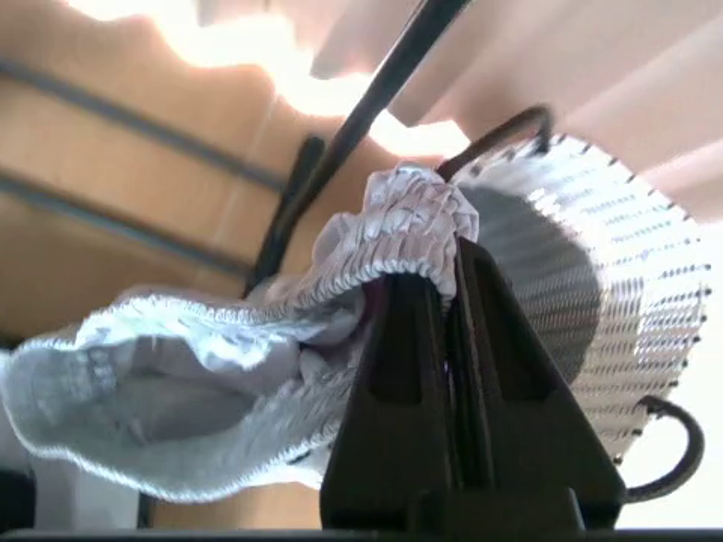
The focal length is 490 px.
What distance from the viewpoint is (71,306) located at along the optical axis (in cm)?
69.7

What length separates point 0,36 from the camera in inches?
27.49

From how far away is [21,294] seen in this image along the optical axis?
2.216 ft

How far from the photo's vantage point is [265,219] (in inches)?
30.80

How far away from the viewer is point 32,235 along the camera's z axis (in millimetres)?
683

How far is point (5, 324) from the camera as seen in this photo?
0.676m

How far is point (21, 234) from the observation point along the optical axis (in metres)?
0.678
